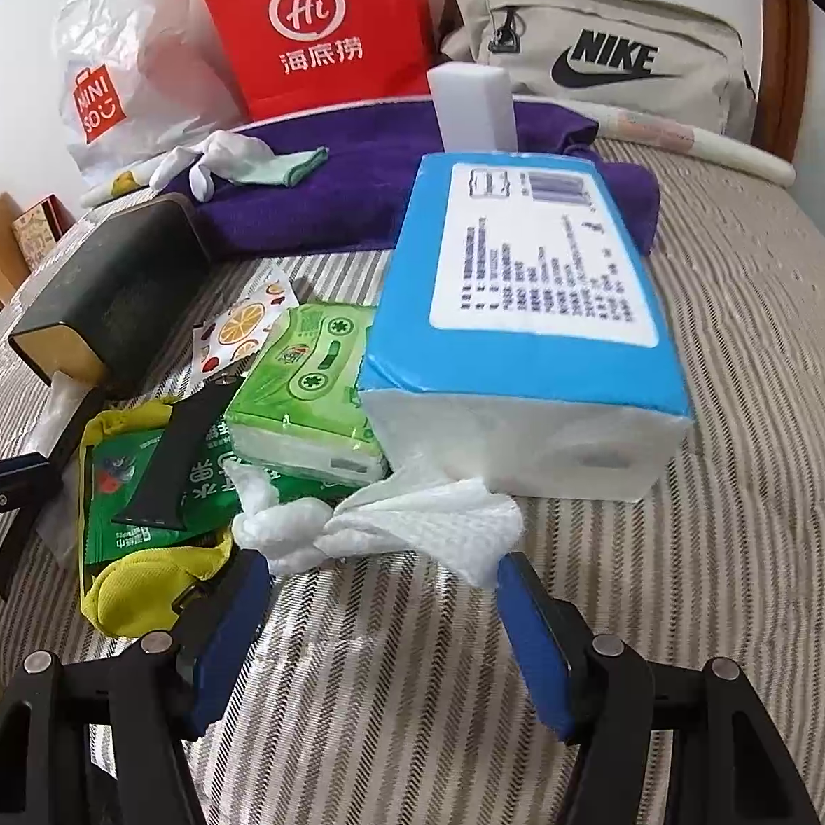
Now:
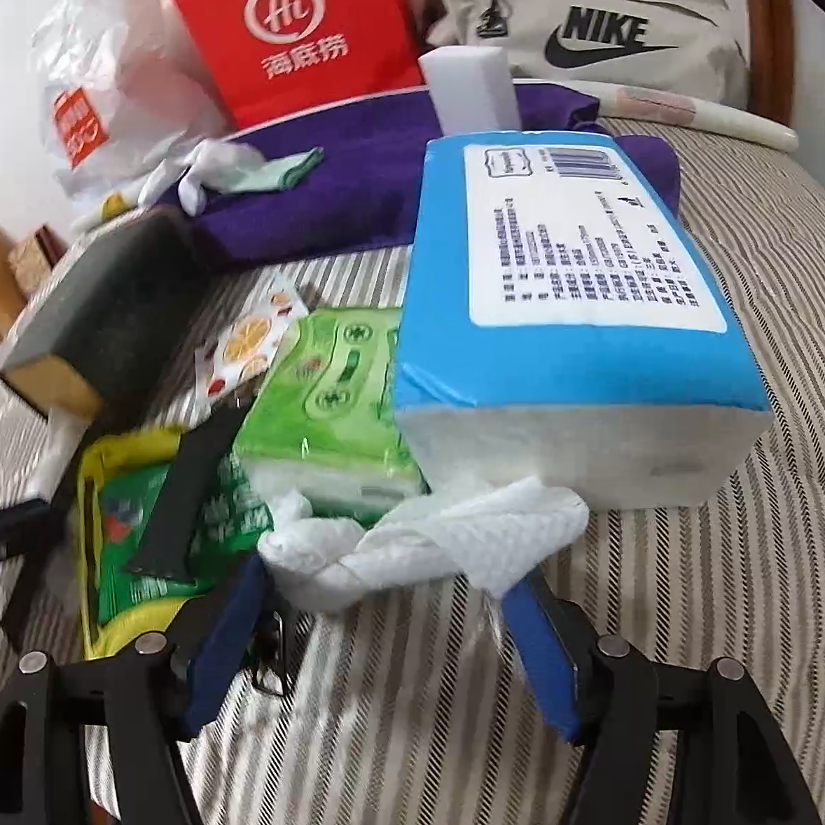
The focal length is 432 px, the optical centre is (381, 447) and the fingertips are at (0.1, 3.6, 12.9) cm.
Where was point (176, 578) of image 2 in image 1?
[160, 526]
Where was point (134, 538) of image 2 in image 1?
[124, 492]
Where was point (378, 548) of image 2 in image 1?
[342, 529]
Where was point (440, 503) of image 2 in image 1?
[398, 485]
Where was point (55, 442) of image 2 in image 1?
[56, 405]
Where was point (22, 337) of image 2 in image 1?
[32, 304]
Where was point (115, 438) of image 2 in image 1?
[114, 405]
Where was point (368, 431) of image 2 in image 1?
[340, 411]
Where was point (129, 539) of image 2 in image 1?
[119, 492]
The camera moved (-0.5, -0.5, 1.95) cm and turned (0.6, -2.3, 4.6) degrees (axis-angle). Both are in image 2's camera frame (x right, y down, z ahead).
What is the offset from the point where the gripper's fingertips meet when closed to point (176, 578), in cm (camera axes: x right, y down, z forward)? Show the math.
In image 1: (160, 526)
Lens distortion: too large to triangulate
Depth by eye ≈ 11.1 cm
Right of the camera ≈ -5.9 cm
Down from the camera ≈ 3.8 cm
Offset = (right, down, depth) - fingertips = (-5.9, 3.8, 11.1) - (0.1, 3.6, 12.9) = (-6.0, 0.2, -1.8) cm
Would closing now pinch that exact spot? no
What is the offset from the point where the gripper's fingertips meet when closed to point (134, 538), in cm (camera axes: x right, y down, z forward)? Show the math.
In image 1: (124, 492)
Lens distortion: too large to triangulate
Depth by eye ≈ 13.0 cm
Right of the camera ≈ -8.6 cm
Down from the camera ≈ 3.1 cm
Offset = (right, down, depth) - fingertips = (-8.6, 3.1, 13.0) - (0.1, 3.6, 12.9) = (-8.7, -0.5, 0.1) cm
Would closing now pinch that exact spot? no
